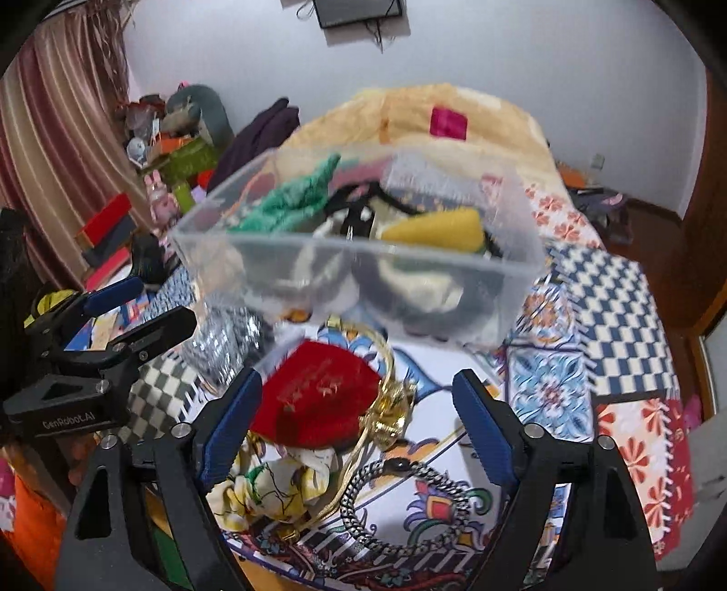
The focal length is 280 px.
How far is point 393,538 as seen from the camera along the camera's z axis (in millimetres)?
103

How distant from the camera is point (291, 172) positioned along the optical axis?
11.22 inches

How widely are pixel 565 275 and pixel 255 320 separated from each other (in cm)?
25.7

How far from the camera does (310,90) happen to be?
1.184 metres

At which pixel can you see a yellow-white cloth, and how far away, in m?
(277, 482), 0.112 m

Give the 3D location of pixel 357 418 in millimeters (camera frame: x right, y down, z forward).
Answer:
(1, 58, 132)

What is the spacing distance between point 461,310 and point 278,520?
0.149 meters

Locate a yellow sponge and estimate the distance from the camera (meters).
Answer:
(435,230), 0.168 meters

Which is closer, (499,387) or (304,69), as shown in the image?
(499,387)

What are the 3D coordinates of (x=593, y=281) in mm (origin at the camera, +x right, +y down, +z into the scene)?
(218, -19, 188)

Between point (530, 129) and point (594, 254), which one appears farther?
point (530, 129)

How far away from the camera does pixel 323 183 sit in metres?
0.211

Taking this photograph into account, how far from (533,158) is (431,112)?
0.253m

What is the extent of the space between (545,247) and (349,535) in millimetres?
277

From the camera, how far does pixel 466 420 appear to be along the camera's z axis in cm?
9.3

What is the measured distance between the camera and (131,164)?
1.199 m

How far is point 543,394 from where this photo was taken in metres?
0.140

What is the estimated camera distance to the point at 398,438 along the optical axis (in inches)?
5.54

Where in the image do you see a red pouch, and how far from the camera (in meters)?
(317, 391), 0.139 meters

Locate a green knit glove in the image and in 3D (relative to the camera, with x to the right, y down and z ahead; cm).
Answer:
(291, 200), at (-5.0, -7.9, 20.6)

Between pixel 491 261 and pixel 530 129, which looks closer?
pixel 491 261

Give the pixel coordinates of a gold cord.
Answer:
(386, 409)

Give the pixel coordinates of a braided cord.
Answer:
(405, 500)
